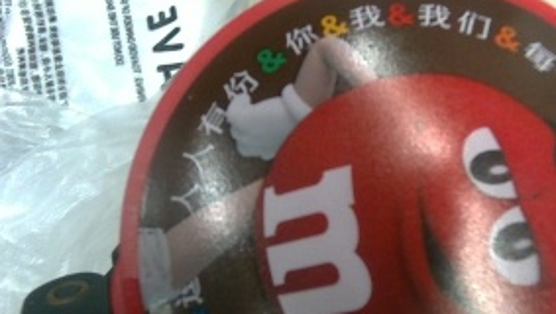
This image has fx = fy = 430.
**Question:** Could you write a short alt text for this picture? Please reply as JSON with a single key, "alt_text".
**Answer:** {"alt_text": "Close-up of a round red and brown M&M's item showing a smiling red candy character, with clear plastic beside it"}

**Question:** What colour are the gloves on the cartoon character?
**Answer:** The character's gloves are white.

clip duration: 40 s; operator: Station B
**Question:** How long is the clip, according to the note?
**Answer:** The clip is 40 seconds long.

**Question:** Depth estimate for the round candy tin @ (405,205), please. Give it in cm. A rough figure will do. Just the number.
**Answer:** 6

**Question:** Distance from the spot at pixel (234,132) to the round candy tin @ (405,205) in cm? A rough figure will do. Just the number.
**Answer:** 3

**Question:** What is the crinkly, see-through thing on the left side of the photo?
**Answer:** Clear plastic wrapping

